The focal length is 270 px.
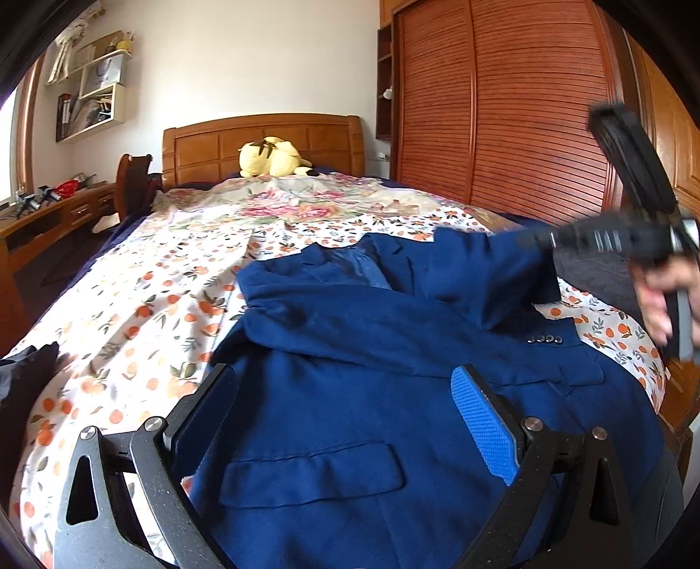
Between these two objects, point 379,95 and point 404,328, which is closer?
point 404,328

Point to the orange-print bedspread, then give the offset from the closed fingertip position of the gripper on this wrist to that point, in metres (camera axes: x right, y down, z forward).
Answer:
[145,315], offset (-0.301, -0.006, 0.199)

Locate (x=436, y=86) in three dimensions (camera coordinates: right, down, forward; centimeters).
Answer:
(50.1, -113.5, 106.7)

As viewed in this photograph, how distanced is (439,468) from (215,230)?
79.4cm

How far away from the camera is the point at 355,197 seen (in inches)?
47.49

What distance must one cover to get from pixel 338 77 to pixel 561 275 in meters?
1.990

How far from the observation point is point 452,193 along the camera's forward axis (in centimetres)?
122.6

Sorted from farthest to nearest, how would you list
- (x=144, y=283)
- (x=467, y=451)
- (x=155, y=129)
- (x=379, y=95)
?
(x=379, y=95), (x=155, y=129), (x=144, y=283), (x=467, y=451)

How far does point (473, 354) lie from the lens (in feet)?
0.873

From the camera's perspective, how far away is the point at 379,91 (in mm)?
1649

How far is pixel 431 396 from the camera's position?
0.227m

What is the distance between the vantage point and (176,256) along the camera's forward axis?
1.808 ft

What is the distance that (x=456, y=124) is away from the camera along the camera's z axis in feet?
3.455

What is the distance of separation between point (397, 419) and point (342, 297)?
0.669ft

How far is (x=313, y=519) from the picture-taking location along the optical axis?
4.97 inches

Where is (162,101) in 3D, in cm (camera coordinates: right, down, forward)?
(-123.6, -133.1, 116.0)

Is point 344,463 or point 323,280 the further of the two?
point 323,280

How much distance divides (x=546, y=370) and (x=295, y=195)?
123.0 cm
